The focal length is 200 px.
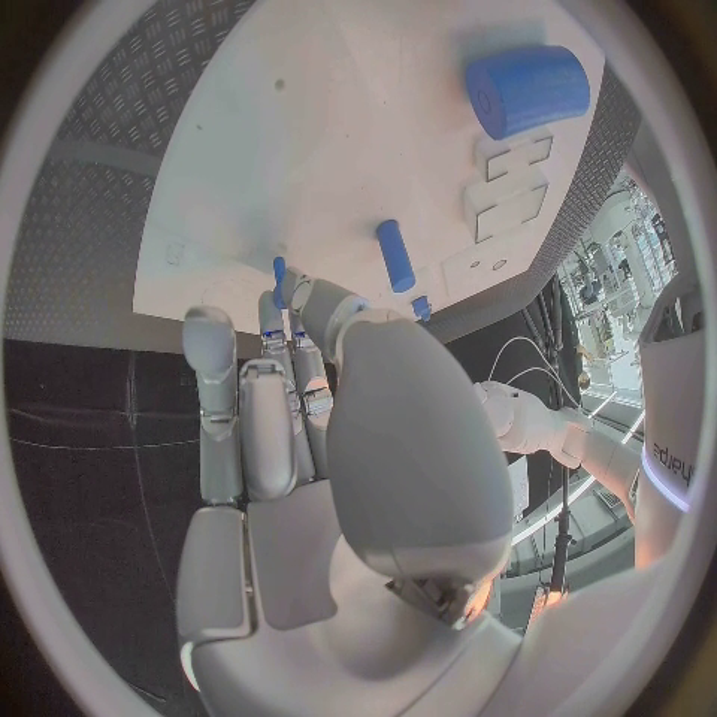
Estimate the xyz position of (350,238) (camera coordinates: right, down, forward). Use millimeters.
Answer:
(-1, -74, 145)

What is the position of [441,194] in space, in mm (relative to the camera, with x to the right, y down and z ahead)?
(66, -96, 120)

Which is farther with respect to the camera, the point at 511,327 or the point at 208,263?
the point at 511,327

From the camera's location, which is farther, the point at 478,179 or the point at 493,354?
the point at 493,354

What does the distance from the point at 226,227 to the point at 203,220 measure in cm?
1.5

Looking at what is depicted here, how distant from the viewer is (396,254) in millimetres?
120

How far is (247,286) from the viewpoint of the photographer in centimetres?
16.0

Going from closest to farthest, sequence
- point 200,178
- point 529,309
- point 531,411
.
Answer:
1. point 200,178
2. point 531,411
3. point 529,309

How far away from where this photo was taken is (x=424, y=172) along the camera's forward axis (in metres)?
0.103

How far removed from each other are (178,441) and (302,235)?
2.611 ft

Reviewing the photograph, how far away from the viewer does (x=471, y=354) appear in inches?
27.91

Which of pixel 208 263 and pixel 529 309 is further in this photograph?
pixel 529 309

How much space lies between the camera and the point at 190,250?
0.104 meters

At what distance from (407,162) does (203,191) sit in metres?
0.115

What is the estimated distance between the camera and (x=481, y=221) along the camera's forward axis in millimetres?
123

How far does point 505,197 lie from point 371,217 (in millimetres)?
105

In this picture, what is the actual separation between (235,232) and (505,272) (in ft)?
1.178

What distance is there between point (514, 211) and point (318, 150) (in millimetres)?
153

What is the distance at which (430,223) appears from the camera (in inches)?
5.75

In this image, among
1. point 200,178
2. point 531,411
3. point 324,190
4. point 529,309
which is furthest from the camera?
point 529,309

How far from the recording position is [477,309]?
1.409ft

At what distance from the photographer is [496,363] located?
0.677m

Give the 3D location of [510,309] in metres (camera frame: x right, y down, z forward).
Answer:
(0.498, -0.122, 0.511)
